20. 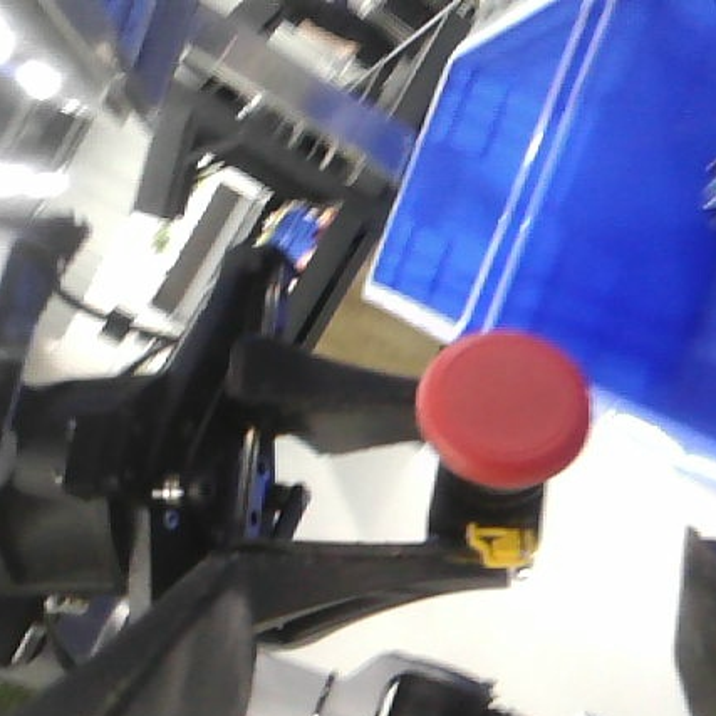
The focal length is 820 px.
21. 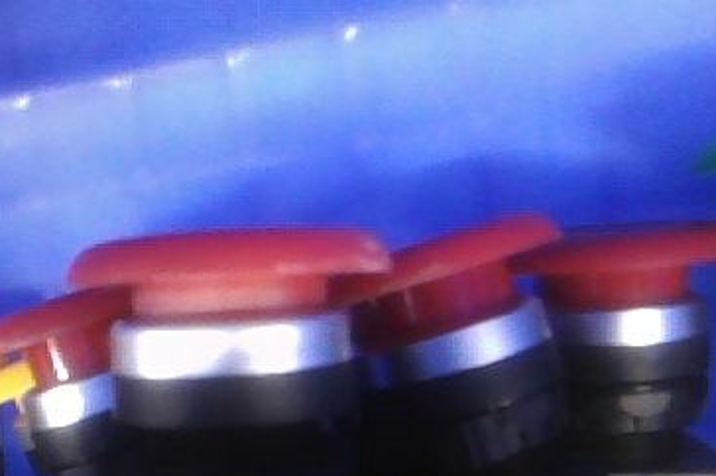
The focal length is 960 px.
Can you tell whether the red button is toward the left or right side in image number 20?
right
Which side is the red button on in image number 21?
left
